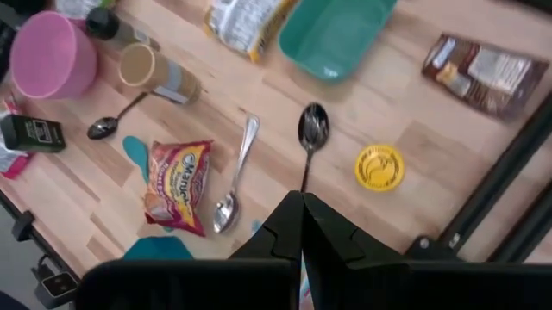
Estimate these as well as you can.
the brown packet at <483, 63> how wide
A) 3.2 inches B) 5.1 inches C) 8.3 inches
A
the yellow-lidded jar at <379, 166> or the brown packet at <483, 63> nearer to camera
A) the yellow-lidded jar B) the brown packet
A
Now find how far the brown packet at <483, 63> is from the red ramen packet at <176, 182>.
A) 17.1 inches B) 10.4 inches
A
